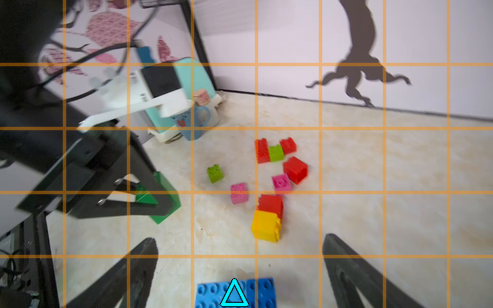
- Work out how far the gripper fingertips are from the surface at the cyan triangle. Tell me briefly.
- Close to 0.152 metres.
